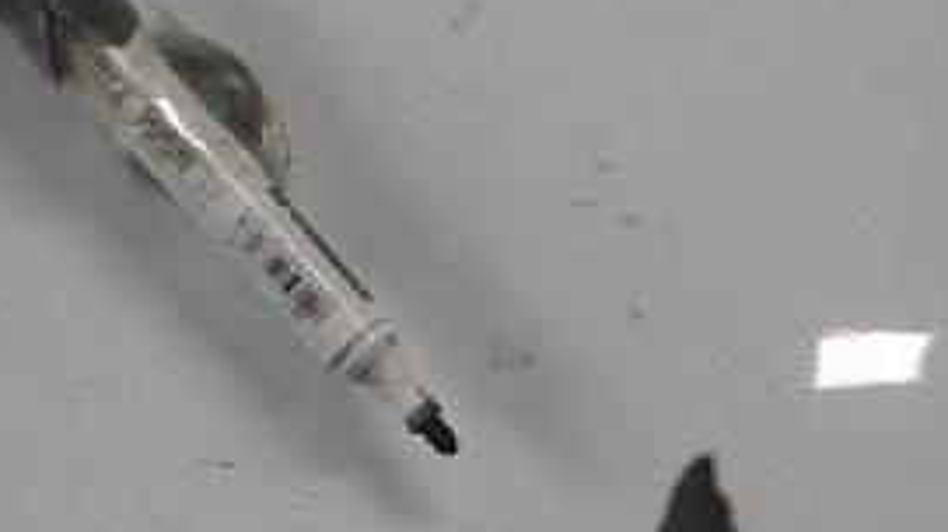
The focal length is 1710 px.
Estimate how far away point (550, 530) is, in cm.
32.8
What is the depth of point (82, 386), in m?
0.334
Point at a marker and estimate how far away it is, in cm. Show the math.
Position in the image: (204, 166)
Endpoints: (171, 197), (268, 101)
Span in pixels = √((268 − 171)² + (197 − 101)²) = 136 px
True span ≈ 2.7 cm
Depth = focal length × true span / span in pixels = 1710 × 2.7 / 136 = 33.9 cm
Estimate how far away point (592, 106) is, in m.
0.336
